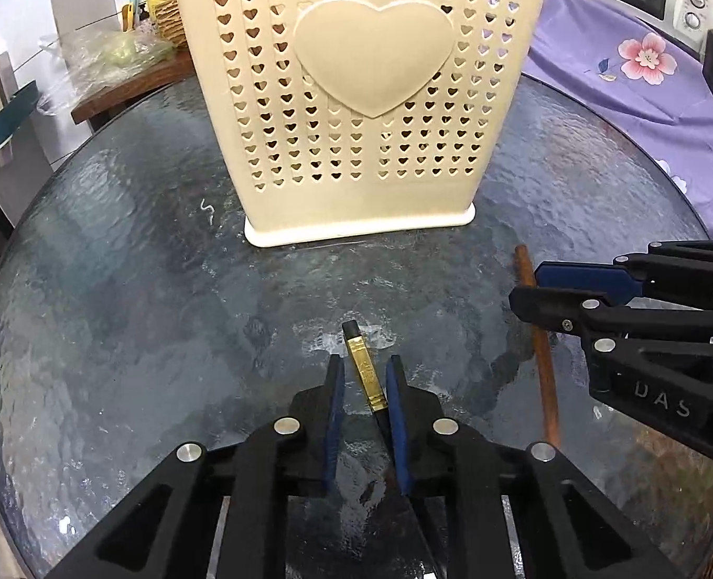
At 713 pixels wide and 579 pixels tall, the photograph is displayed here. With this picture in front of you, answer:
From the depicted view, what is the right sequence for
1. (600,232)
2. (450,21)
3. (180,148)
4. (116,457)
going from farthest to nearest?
(180,148) > (600,232) > (116,457) > (450,21)

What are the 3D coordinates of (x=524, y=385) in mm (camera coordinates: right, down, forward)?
(74, 43, 126)

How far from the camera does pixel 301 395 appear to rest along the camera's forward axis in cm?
10.1

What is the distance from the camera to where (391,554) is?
0.295 ft

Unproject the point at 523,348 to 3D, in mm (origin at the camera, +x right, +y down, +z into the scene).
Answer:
(78, 28, 136)

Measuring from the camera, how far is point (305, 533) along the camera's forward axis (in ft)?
0.31

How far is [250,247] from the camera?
0.17 metres

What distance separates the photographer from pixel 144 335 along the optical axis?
138 millimetres

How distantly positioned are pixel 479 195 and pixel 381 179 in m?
0.09

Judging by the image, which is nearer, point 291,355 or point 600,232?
point 291,355

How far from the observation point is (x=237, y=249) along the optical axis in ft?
0.55

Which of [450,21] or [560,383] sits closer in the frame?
[450,21]

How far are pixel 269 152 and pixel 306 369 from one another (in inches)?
3.62

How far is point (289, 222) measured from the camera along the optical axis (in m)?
0.16

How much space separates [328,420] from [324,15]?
12.5cm

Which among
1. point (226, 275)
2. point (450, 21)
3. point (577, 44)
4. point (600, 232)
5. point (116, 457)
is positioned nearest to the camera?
point (450, 21)

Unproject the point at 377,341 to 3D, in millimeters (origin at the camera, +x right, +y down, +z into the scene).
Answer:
(9, 22, 139)

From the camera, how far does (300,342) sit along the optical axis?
139mm

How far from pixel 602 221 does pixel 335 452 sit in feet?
0.78

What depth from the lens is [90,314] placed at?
144mm

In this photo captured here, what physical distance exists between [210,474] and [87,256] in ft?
0.64

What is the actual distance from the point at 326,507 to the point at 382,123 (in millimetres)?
151

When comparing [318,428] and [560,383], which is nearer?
[318,428]
